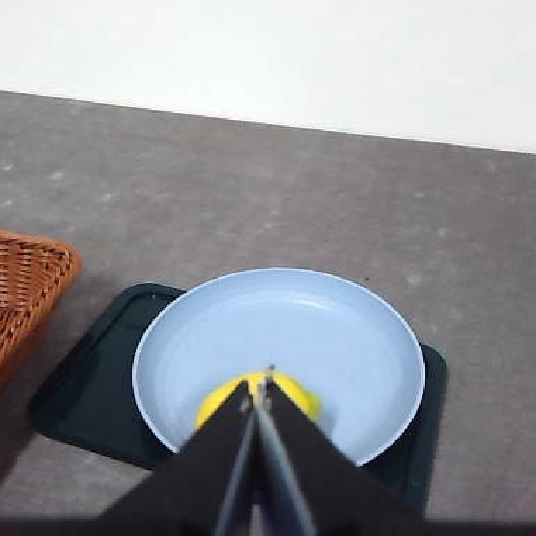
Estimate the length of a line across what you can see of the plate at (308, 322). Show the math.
True span ≈ 19.5 cm
Edges: (136, 353), (422, 372)
Span in pixels = √((422 − 136)² + (372 − 353)²) = 287 px
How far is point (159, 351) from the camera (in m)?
0.454
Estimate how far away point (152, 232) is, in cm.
61.3
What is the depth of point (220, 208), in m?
0.646
